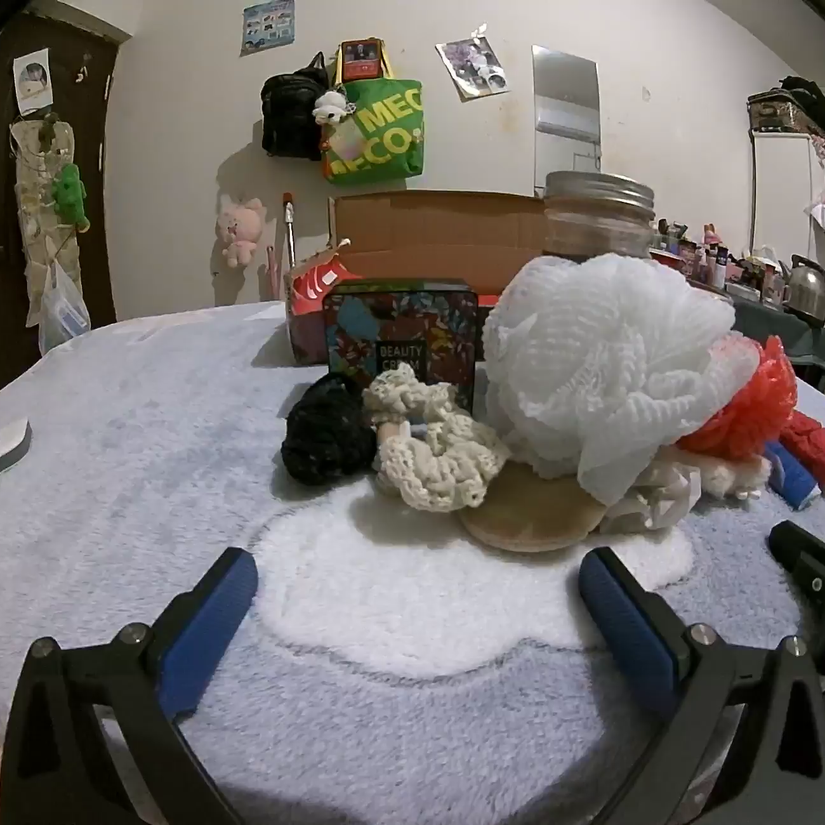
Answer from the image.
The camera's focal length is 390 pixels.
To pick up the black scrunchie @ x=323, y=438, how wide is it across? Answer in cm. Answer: 3.4 centimeters
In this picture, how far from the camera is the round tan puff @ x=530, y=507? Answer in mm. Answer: 116 millimeters
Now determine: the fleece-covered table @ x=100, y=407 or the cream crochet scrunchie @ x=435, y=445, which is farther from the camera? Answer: the fleece-covered table
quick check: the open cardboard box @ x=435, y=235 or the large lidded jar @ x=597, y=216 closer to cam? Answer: the large lidded jar
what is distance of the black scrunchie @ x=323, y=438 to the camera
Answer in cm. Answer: 13.5 centimeters
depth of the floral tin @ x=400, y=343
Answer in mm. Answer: 169 millimeters
